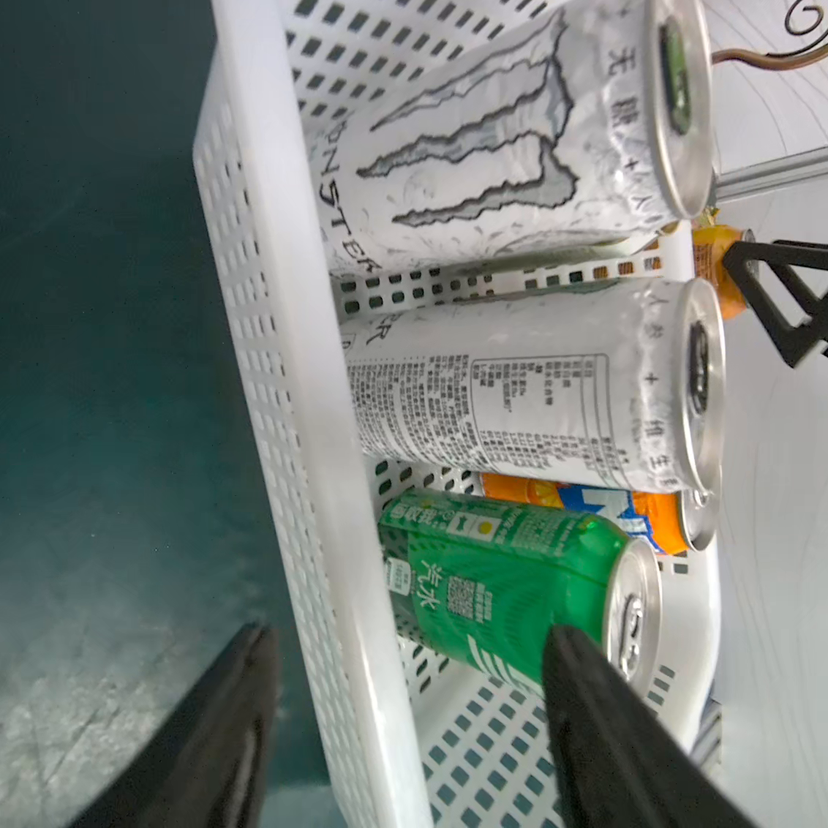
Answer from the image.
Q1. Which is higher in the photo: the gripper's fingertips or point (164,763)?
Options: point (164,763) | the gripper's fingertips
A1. the gripper's fingertips

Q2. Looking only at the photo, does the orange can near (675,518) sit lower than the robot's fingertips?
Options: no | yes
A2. no

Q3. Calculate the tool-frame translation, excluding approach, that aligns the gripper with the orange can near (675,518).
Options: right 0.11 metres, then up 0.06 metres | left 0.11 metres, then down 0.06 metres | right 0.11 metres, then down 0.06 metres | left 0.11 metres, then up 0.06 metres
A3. right 0.11 metres, then down 0.06 metres

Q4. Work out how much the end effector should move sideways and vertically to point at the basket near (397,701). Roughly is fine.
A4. Left 0.00 metres, then down 0.02 metres

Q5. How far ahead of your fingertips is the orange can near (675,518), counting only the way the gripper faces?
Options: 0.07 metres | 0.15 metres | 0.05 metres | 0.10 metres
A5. 0.10 metres

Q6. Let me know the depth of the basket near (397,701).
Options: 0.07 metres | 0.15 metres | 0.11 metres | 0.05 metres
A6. 0.11 metres

